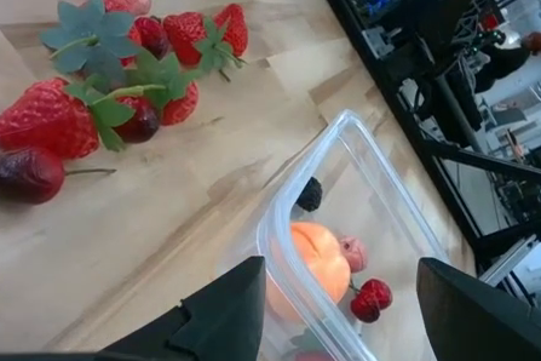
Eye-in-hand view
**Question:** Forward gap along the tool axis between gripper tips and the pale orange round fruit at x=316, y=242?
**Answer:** around 10.1 centimeters

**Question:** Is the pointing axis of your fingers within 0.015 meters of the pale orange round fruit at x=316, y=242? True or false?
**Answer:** false

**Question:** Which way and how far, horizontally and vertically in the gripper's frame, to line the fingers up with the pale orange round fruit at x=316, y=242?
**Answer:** left: 0.5 centimeters, down: 3.8 centimeters

